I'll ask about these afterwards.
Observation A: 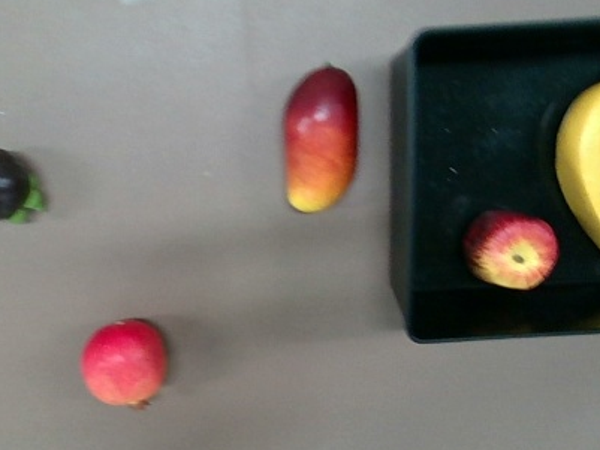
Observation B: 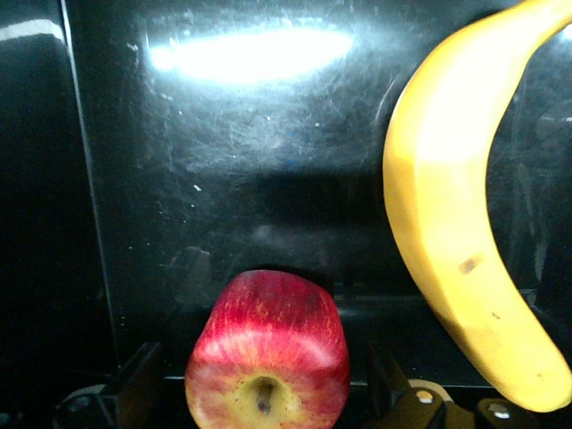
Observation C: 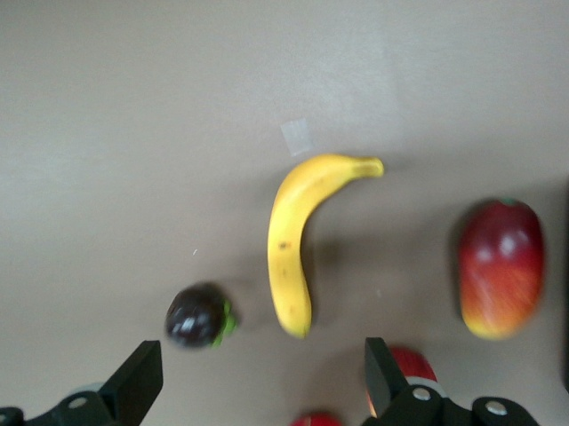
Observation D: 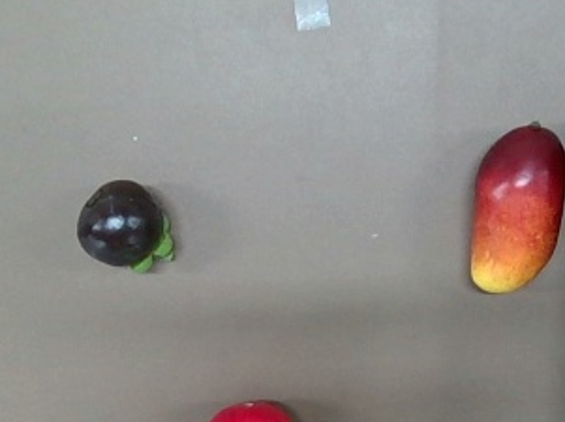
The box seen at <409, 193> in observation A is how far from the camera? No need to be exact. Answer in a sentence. Looking through the camera, the box seen at <409, 193> in observation A is about 45 cm away.
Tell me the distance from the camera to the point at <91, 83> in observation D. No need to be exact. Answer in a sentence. The range from the camera to the point at <91, 83> in observation D is 57 cm.
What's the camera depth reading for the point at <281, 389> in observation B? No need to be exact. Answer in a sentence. The point at <281, 389> in observation B sits 13 cm from the camera.
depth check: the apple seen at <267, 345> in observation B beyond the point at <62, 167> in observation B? no
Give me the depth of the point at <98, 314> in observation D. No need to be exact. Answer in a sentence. Along the camera's viewing axis, the point at <98, 314> in observation D is 59 cm out.
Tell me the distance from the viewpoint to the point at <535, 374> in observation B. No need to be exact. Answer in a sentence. The distance from the camera to the point at <535, 374> in observation B is 15 cm.
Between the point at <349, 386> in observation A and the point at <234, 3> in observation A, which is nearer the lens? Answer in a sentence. In the depth comparison of the point at <234, 3> in observation A and the point at <349, 386> in observation A, the closer one is the point at <234, 3> in observation A.
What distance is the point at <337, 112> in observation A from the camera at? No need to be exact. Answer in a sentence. The photo places the point at <337, 112> in observation A at a depth of 47 cm.
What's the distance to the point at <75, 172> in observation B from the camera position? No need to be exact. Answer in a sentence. The distance between the camera and the point at <75, 172> in observation B comes out to 17 cm.
